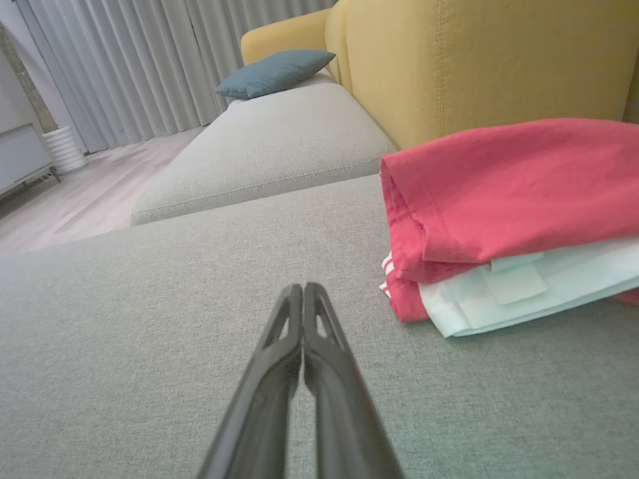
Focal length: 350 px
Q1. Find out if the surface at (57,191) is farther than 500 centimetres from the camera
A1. no

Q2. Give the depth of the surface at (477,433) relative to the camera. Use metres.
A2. 0.153 metres

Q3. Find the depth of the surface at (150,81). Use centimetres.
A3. 346.1 centimetres

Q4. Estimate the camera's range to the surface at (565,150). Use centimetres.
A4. 20.9 centimetres

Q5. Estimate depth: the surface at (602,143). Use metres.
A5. 0.202 metres

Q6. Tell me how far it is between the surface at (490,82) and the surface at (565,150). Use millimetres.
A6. 362 millimetres

